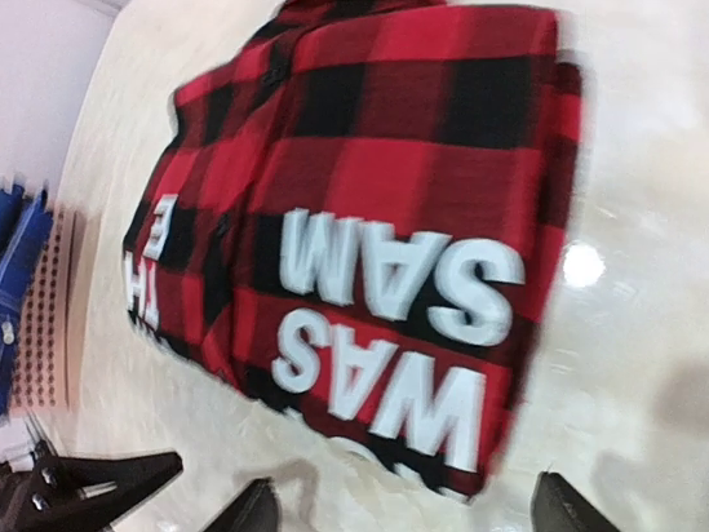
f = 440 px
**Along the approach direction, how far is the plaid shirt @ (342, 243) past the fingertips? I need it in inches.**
4.1

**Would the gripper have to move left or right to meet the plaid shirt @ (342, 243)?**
left

